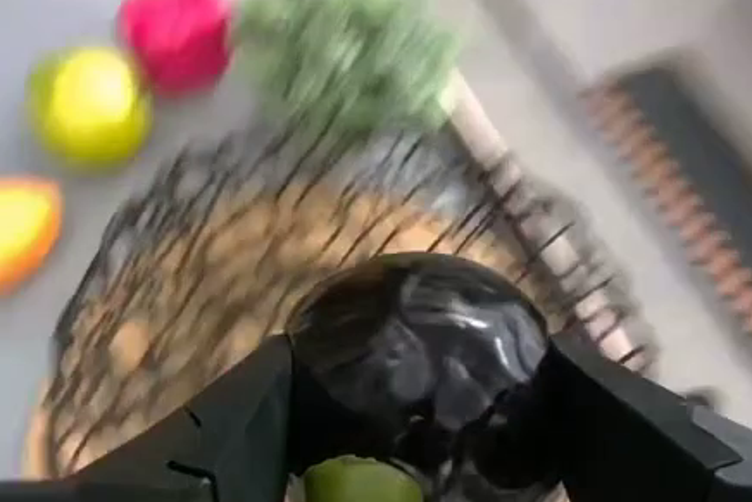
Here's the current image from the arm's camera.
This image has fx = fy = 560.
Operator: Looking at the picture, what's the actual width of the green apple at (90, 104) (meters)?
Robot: Looks like 0.069 meters.
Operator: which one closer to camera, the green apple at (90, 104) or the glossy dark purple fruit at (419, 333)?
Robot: The glossy dark purple fruit, I think.
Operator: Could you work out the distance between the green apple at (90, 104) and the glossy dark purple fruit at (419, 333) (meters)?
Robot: I'd say 0.335 meters.
